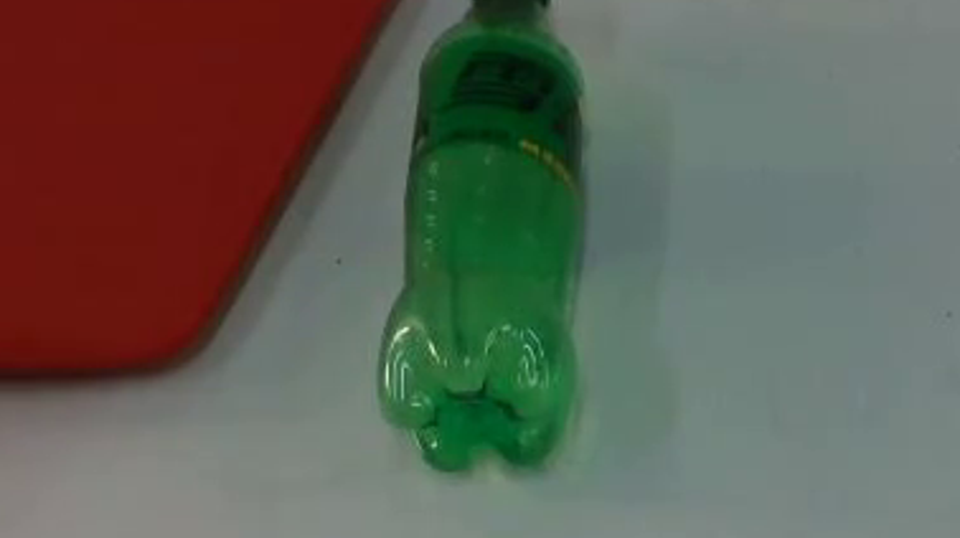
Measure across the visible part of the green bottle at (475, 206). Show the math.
Physical size ≈ 5.8 cm
Edge pixels: (407, 203), (582, 211)
Size in the image = sqrt((582 - 407)^2 + (211 - 203)^2) = 175 px
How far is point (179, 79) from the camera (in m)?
0.637
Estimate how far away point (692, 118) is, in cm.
60.5
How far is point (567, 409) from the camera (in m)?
0.485
